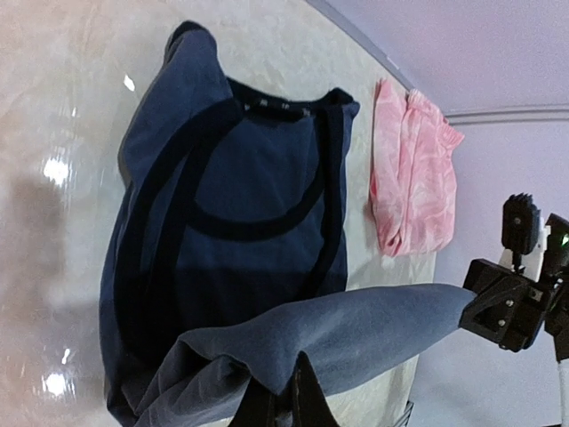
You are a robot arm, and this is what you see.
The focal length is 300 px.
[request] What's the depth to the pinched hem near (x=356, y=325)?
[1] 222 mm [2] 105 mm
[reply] 2
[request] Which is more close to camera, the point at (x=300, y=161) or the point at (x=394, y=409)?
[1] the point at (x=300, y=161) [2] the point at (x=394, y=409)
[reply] 1
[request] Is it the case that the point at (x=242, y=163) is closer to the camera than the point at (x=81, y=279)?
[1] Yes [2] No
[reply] 2
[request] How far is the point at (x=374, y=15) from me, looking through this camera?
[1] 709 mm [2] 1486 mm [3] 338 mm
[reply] 3
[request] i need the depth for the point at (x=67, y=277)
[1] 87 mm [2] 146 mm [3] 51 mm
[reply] 2
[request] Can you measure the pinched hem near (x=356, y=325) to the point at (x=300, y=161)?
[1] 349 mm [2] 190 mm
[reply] 2
